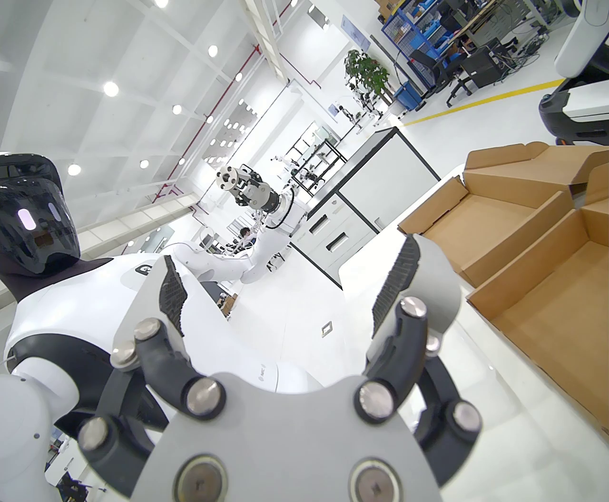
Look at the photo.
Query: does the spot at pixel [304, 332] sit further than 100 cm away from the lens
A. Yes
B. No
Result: A
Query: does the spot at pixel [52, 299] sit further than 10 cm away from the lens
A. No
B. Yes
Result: B
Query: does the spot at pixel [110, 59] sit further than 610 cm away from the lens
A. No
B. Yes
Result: A
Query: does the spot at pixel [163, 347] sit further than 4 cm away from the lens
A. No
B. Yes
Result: B
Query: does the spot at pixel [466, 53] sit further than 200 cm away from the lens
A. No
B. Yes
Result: B
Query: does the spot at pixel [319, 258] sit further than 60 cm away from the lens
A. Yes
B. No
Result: A
